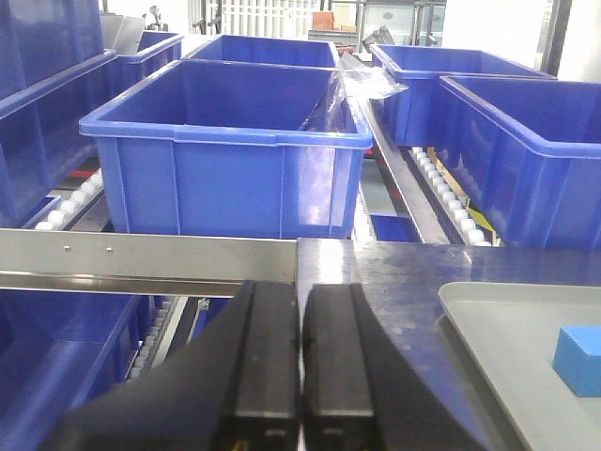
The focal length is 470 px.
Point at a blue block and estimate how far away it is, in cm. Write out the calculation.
Position in the image: (577, 362)
Edges: (577, 326), (577, 395)
Apparent span = 395 − 326 = 69 px
Real span ≈ 4.7 cm
Depth = focal length × real span / apparent span = 470 × 4.7 / 69 = 32.0 cm
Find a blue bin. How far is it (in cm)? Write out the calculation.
Position in the image: (205, 150)
Edges: (97, 143), (361, 154)
Apparent span = √((361 − 97)² + (154 − 143)²) = 264 px
Real span ≈ 31.9 cm
Depth = focal length × real span / apparent span = 470 × 31.9 / 264 = 56.8 cm
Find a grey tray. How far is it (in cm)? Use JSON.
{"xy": [508, 323], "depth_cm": 41.0}
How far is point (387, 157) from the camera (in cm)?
92.0
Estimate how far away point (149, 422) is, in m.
0.059
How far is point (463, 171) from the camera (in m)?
0.843
